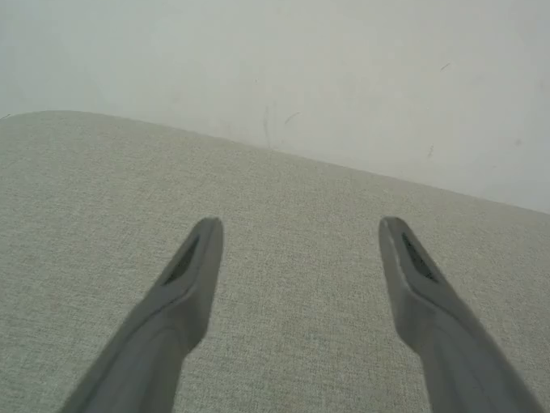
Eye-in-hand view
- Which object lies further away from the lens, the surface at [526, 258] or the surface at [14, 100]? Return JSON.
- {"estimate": "surface at [14, 100]"}
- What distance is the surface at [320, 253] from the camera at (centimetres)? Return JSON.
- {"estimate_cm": 30.7}
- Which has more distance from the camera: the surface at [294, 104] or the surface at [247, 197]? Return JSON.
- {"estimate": "surface at [294, 104]"}
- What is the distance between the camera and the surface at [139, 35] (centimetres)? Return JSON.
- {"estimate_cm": 61.0}
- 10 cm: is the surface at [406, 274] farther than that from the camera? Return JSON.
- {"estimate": false}
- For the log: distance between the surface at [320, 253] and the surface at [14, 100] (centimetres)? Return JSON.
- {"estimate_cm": 65.7}
